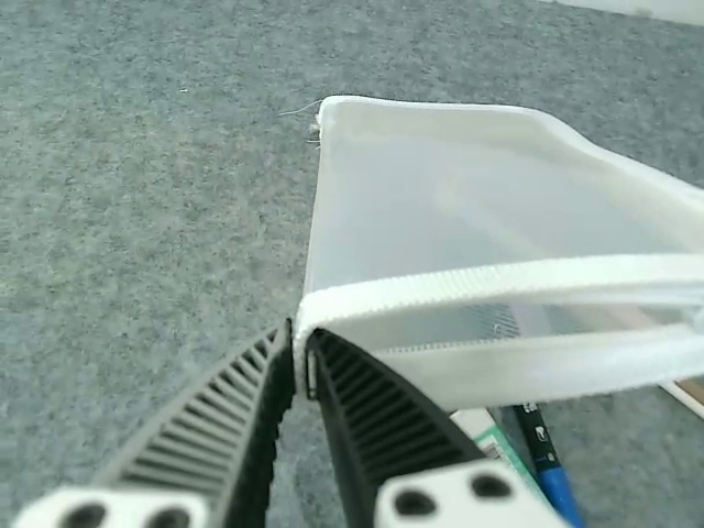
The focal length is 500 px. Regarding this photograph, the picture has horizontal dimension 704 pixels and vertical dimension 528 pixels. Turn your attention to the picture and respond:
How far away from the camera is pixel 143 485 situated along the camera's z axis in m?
0.076

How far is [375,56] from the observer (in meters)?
0.331

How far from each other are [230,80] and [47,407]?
0.206m

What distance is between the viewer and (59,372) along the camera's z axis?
0.686 ft

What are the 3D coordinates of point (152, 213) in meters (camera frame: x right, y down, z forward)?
(-0.101, -0.026, 0.252)

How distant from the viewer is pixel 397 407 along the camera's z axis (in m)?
0.091

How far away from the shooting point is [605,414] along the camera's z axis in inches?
8.79

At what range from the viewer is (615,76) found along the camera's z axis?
34.5 cm

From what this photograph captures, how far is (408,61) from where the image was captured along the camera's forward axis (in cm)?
33.1

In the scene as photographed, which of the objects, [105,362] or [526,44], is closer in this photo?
[105,362]

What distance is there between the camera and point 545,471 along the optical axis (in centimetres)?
20.3

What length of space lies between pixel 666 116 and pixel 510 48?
0.366 ft

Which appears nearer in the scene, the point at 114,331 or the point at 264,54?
the point at 114,331

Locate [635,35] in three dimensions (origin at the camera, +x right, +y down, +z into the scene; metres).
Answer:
(0.213, -0.173, 0.373)

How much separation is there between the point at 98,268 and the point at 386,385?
0.615 feet

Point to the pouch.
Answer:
(473, 221)

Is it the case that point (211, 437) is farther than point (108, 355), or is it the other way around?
point (108, 355)
